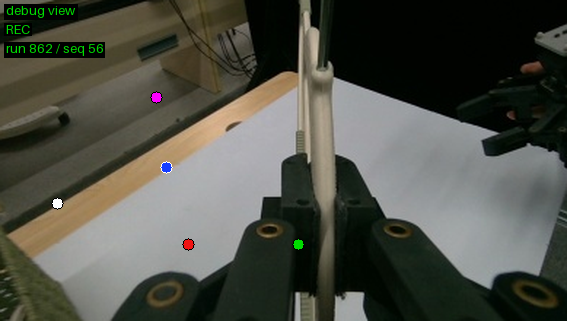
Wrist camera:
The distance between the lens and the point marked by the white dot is 127 cm.
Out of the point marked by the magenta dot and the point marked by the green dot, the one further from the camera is the point marked by the magenta dot.
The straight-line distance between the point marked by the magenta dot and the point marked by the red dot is 162 cm.
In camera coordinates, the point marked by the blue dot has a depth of 55 cm.
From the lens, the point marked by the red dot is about 41 cm away.
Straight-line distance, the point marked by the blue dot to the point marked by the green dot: 52 cm.
